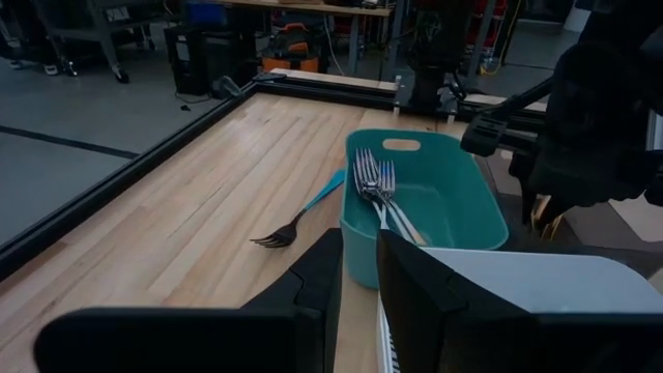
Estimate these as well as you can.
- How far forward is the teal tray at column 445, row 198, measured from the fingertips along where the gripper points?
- approx. 31.1 cm
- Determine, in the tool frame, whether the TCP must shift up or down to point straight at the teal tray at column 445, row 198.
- down
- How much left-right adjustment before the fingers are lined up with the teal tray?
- right by 13.5 cm
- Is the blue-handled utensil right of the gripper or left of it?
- left
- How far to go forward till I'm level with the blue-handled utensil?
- approx. 23.7 cm
